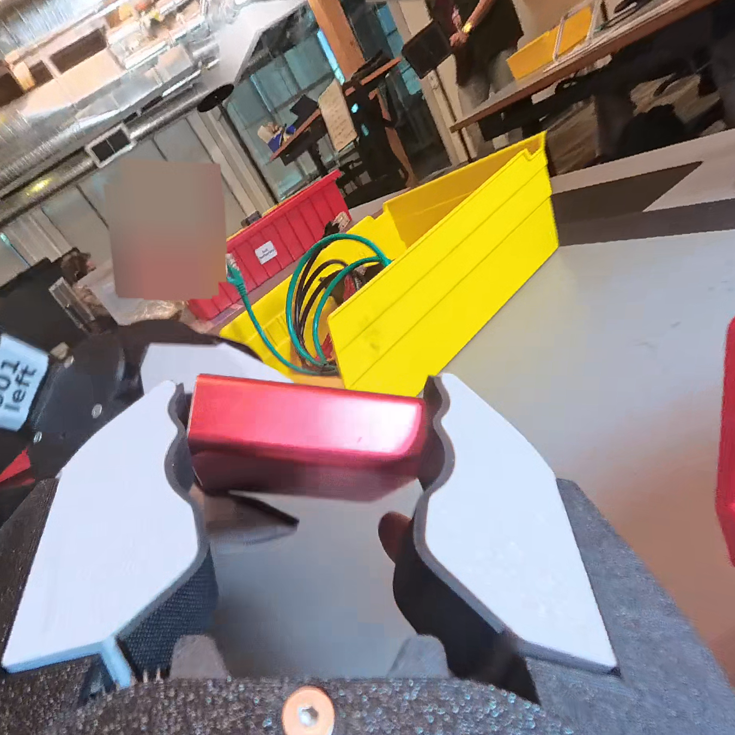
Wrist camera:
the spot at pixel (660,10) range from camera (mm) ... 1500
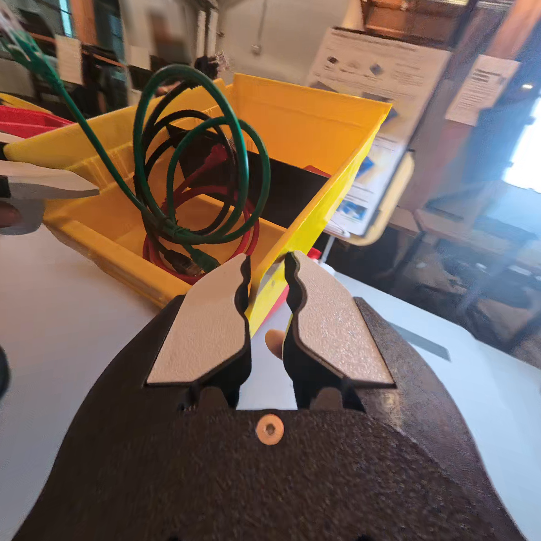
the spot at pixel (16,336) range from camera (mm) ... 314
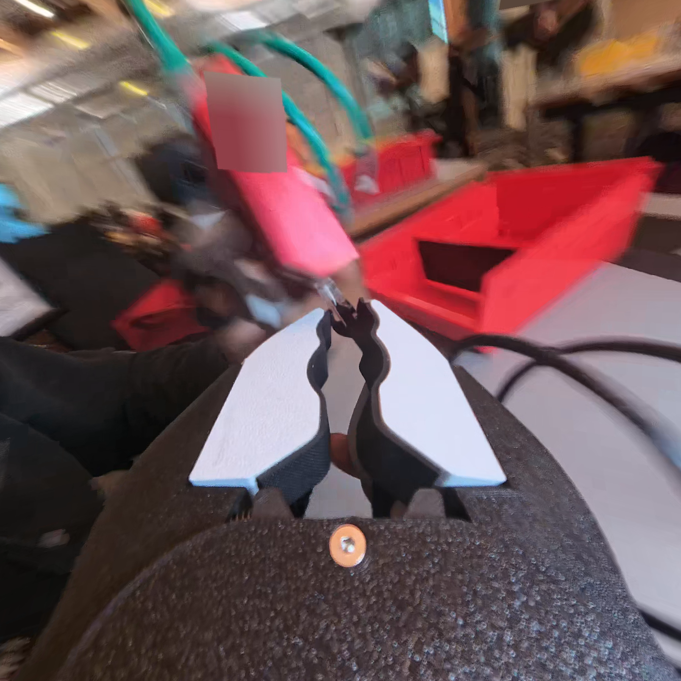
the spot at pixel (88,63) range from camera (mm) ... 3931
